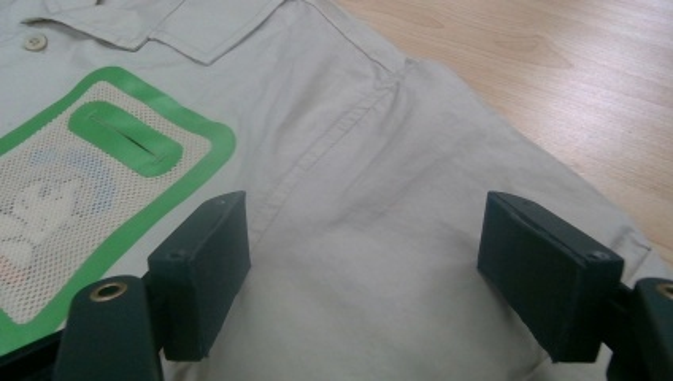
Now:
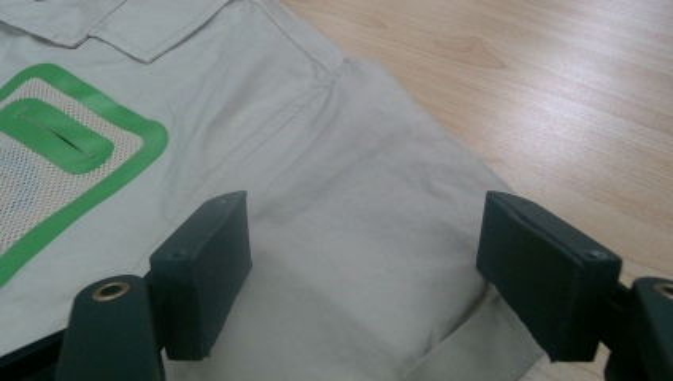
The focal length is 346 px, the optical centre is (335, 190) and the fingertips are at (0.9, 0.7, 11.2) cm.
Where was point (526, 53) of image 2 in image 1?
[593, 51]
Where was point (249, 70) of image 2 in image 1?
[311, 72]
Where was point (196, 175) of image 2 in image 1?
[269, 178]
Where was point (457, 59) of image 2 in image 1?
[521, 59]
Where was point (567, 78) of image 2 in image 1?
[642, 78]
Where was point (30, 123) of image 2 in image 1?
[102, 125]
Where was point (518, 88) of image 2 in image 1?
[589, 88]
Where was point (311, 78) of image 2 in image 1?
[374, 80]
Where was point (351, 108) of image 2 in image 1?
[422, 111]
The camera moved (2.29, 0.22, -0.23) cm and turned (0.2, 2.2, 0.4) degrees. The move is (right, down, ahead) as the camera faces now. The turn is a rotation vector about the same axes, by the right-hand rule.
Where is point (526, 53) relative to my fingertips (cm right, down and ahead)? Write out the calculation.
In image 1: (593, 51)
Lens distortion: small
Corrected for the turn = (593, 51) rotated by (-0.2, -2.2, -0.4) degrees = (572, 54)
Parallax in x = 572 − 526 = 46 px
Pixels from centre = 572 − 335 = 237 px
Depth = (focal length × move right − pixels from centre × move ahead) / parallax = (346 × 2.29 − 237 × (-0.23)) / 46 = (792.34 − (-54.51)) / 46 = 846.85 / 46 = 18.4 cm
Right of the camera = (x − centre x) × depth / focal length = (526 − 335) × 18.4 / 346 = 10.2 cm
Down from the camera = (y − centre y) × depth / focal length = (53 − 190) × 18.4 / 346 = -7.3 cm
Offset = (right, down, depth) − fingertips = (10.2, -7.3, 18.4) − (0.9, 0.7, 11.2) = (9.3, -8.0, 7.2) cm
Would closing now pinch that exact spot? no
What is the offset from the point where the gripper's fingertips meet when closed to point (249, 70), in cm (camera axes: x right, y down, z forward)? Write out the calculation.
In image 1: (311, 72)
Lens distortion: small
Corrected for the turn = (311, 72) rotated by (-0.2, -2.2, -0.4) degrees = (297, 73)
Parallax in x = 297 − 249 = 48 px
Pixels from centre = 297 − 335 = -38 px
Depth = (focal length × move right − pixels from centre × move ahead) / parallax = (346 × 2.29 − (-38) × (-0.23)) / 48 = (792.34 − 8.74) / 48 = 783.6 / 48 = 16.3 cm
Right of the camera = (x − centre x) × depth / focal length = (249 − 335) × 16.3 / 346 = -4.1 cm
Down from the camera = (y − centre y) × depth / focal length = (70 − 190) × 16.3 / 346 = -5.7 cm
Offset = (right, down, depth) − fingertips = (-4.1, -5.7, 16.3) − (0.9, 0.7, 11.2) = (-5.0, -6.4, 5.1) cm
Would closing now pinch that exact spot? no
